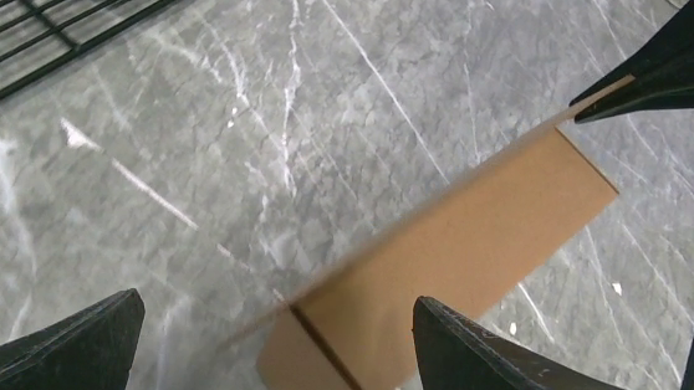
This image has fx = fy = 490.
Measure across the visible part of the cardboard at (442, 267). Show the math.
Physical size ~ 4.9 cm
Edge pixels: (407, 219), (478, 316)
Apparent size = sqrt((478 - 407)**2 + (316 - 219)**2) = 120 px
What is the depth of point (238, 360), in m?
0.260
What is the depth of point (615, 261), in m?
0.367
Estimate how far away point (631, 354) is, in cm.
34.1
